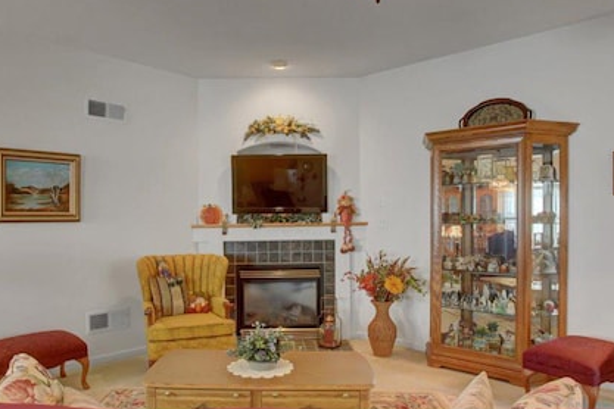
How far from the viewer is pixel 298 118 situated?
17.1ft

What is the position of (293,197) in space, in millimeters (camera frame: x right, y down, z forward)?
(-160, -68, 5114)

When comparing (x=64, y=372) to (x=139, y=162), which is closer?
(x=64, y=372)

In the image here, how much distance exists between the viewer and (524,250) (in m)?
3.95

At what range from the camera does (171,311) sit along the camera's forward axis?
4.15 metres

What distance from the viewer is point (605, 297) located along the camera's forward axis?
386cm

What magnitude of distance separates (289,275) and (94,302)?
207 cm

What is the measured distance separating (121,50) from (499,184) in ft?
12.1

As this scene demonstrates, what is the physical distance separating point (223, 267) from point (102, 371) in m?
1.49

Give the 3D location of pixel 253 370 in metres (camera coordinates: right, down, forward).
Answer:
(-0.33, 1.02, 2.74)

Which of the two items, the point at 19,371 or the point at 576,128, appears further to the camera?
the point at 576,128

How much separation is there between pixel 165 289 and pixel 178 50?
2245 millimetres

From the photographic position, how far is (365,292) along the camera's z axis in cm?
509

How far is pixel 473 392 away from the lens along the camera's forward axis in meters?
1.51

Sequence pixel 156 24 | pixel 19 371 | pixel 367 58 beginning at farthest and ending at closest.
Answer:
pixel 367 58 > pixel 156 24 > pixel 19 371

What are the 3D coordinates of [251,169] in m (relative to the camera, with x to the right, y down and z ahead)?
(-0.63, -0.38, 5.07)

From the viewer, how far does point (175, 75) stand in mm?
5017

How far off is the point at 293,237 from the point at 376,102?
1.78 m

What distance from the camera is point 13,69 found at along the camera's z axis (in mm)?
3832

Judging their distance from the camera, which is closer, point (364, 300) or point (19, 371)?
point (19, 371)

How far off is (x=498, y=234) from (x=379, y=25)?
2.09m

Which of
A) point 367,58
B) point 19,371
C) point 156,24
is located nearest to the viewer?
point 19,371

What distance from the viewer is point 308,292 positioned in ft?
17.2
